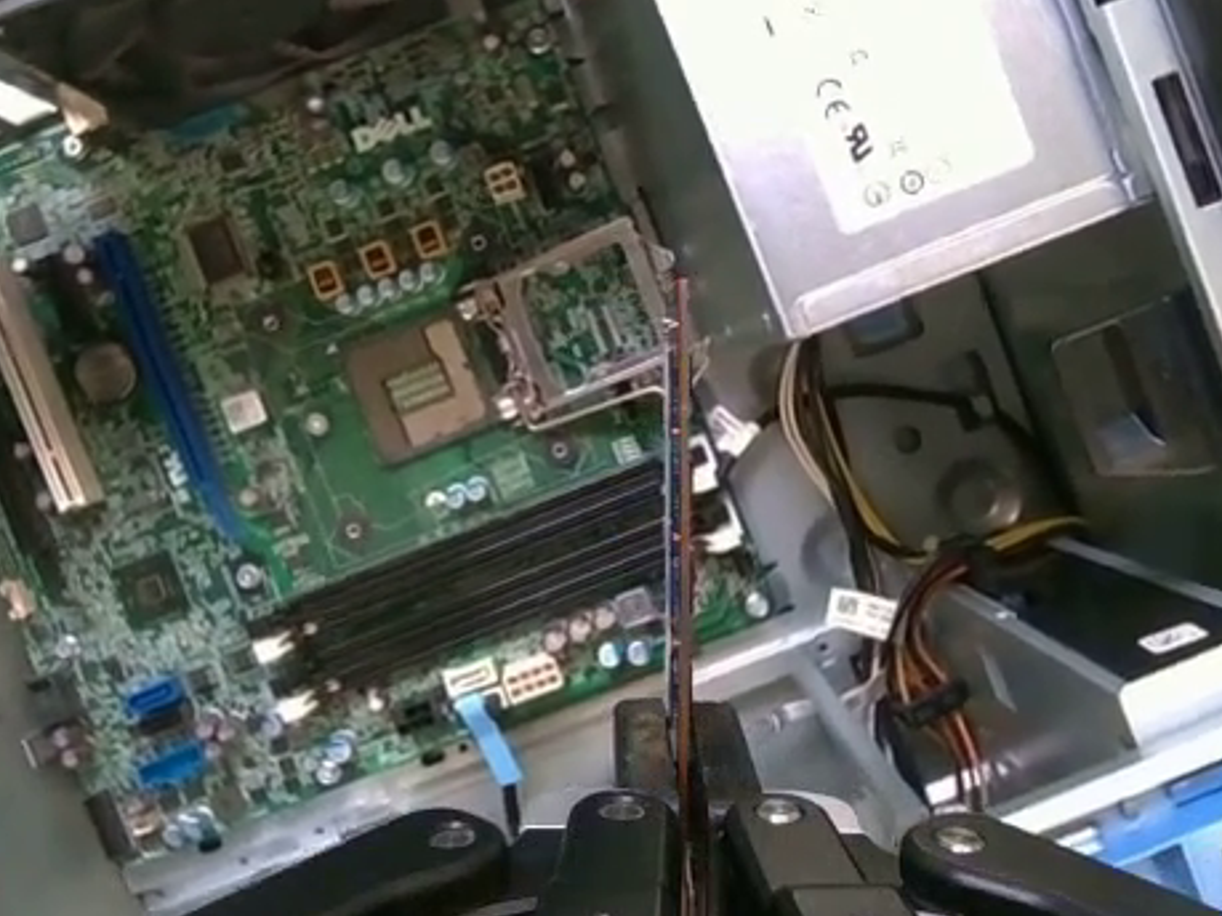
> Is a gripper opening of 7 centimeters too small to fit around the processor chip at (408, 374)? True or false?
False
> Keeping the camera still, which direction would the processor chip have to move to be centred left-to-right in the image? Answer left or right.
Right
